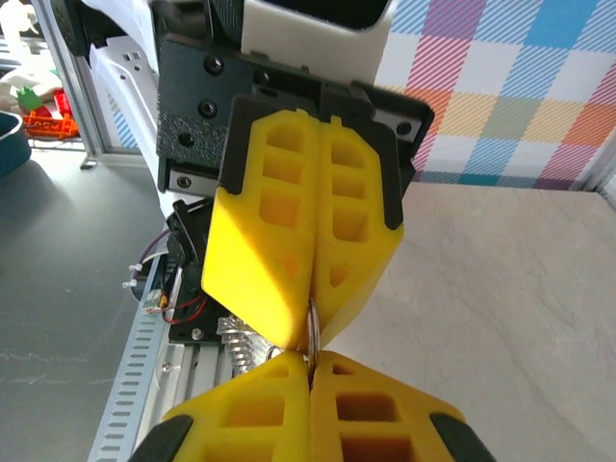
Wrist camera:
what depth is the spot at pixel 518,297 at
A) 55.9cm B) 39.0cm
A) 55.9cm
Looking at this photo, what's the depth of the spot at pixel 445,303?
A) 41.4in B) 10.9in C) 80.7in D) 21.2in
D) 21.2in
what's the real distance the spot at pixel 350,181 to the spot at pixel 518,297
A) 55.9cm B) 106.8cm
A) 55.9cm
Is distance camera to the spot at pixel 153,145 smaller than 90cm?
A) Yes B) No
A) Yes
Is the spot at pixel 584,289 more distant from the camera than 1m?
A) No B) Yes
A) No
